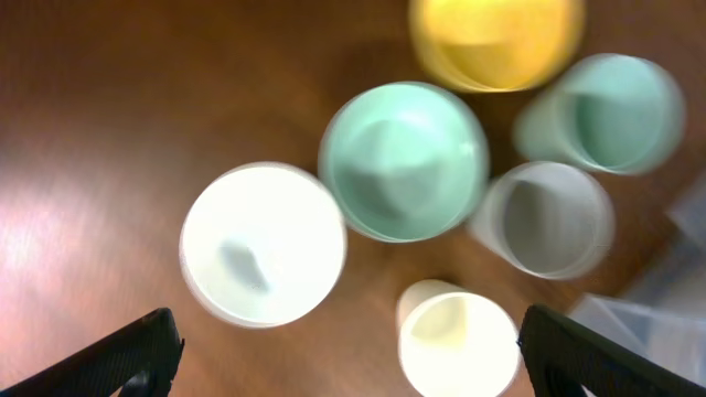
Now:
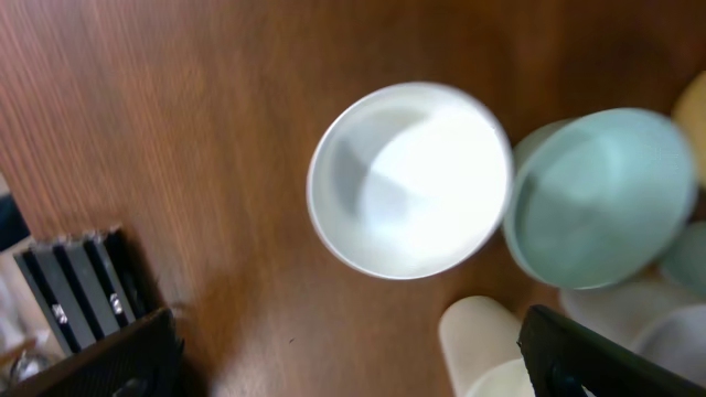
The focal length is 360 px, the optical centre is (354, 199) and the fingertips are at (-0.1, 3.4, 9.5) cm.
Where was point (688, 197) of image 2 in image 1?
[460, 108]
